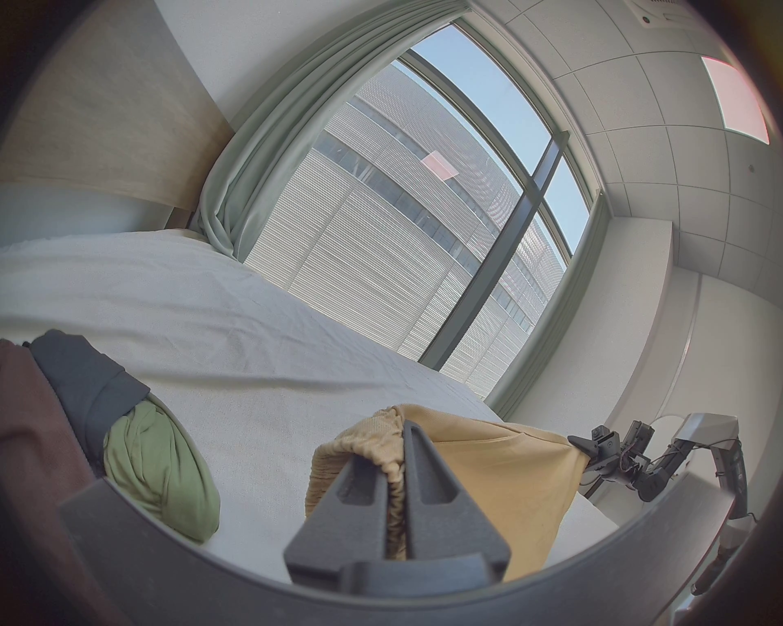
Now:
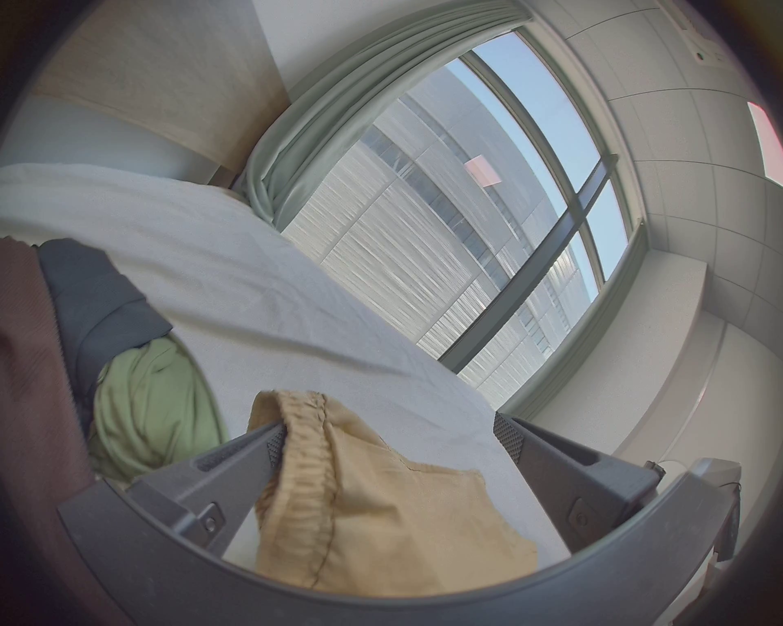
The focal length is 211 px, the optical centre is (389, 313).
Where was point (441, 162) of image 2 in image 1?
[394, 162]
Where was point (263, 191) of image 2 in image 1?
[219, 226]
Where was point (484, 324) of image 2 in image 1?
[461, 313]
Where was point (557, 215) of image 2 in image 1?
[516, 199]
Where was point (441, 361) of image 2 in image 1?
[422, 359]
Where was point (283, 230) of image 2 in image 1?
[246, 258]
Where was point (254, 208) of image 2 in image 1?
[213, 244]
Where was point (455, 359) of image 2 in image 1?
[440, 353]
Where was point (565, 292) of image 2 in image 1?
[538, 268]
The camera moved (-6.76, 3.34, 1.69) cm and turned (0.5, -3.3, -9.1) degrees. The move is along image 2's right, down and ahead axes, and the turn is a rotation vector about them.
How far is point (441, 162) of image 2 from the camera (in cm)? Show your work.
Match in image 1: (394, 162)
Lens distortion: too large to triangulate
Estimated depth ≈ 100.3 cm
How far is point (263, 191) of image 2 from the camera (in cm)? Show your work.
Match in image 1: (219, 226)
Lens distortion: too large to triangulate
Estimated depth ≈ 72.3 cm
